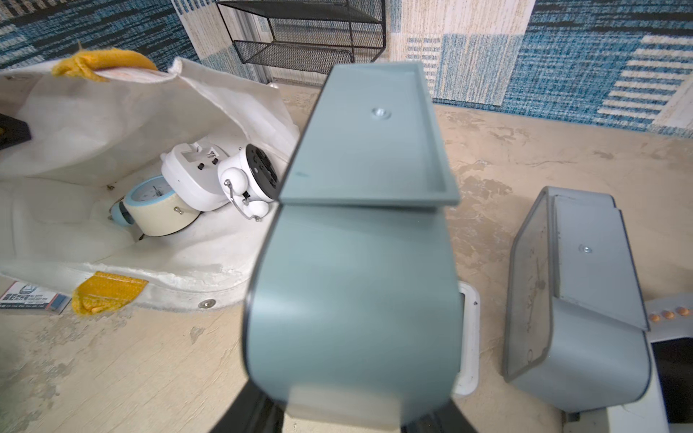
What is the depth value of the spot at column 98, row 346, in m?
0.284 metres.
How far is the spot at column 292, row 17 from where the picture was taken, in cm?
53.2 centimetres.
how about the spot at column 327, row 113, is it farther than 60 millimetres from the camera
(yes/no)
Yes.
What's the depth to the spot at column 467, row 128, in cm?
43.7 centimetres.
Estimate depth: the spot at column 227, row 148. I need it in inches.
14.8 inches.
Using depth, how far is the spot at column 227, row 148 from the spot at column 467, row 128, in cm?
40.9 centimetres.
